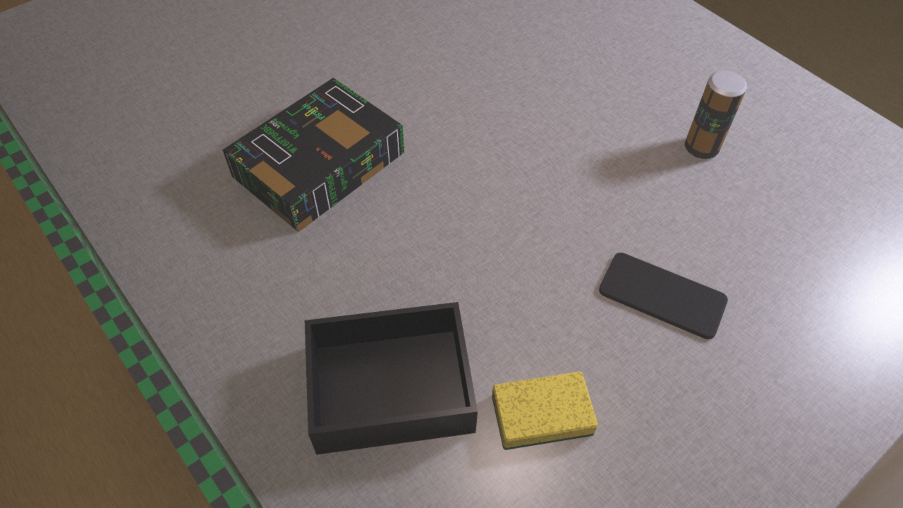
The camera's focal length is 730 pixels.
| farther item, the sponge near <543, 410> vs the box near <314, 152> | The box |
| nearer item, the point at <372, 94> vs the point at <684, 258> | The point at <684, 258> |
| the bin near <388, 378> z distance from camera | 892 millimeters |
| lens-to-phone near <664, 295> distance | 959 millimeters |
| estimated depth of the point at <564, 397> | 851 millimeters |
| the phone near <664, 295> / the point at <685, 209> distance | 164 millimeters |
